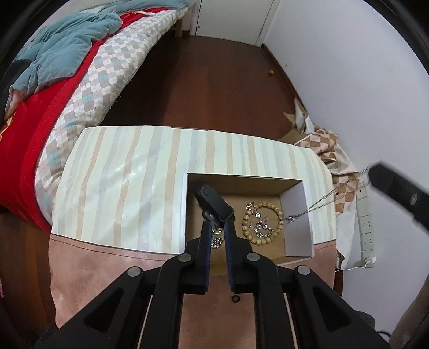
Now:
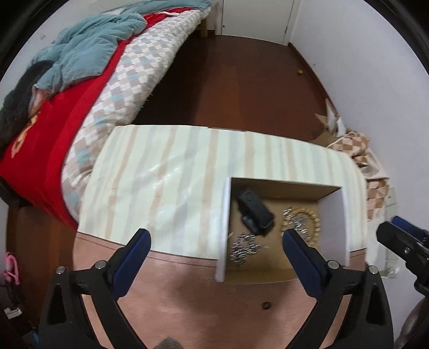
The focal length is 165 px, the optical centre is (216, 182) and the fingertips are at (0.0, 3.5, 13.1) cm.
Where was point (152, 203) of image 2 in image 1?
[118, 201]
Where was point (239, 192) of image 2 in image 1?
[198, 188]
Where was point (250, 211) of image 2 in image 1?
[210, 205]
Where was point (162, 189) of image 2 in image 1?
[127, 188]
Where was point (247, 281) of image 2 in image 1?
[209, 273]
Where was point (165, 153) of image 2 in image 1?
[129, 152]
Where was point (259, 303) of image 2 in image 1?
[229, 297]
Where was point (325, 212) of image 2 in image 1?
[287, 205]
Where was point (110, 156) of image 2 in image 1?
[79, 158]
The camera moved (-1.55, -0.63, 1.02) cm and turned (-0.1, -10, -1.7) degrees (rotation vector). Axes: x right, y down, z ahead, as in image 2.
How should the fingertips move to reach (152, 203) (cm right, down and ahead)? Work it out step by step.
Match in image 1: (118, 201)
Lens distortion: too large to triangulate
Depth: about 24.2 cm
Right of the camera: about -9.9 cm
Down from the camera: about 3.2 cm
From the fingertips = (right, down, depth) - fingertips = (-9.9, 3.2, 24.2) - (0.0, 3.5, 13.1) = (-9.9, -0.3, 11.1) cm
If I closed now, would that point be between the fingertips? no
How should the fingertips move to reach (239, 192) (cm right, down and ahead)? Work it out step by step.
Match in image 1: (198, 188)
Lens distortion: too large to triangulate
Depth: about 22.0 cm
Right of the camera = (x - centre x) * depth / focal length = (239 - 216) * 22.0 / 165 = 3.1 cm
Down from the camera = (y - centre y) * depth / focal length = (192 - 182) * 22.0 / 165 = 1.3 cm
From the fingertips = (right, down, depth) - fingertips = (3.1, 1.3, 22.0) - (0.0, 3.5, 13.1) = (3.1, -2.2, 8.9) cm
If I closed now, would that point be between the fingertips? no
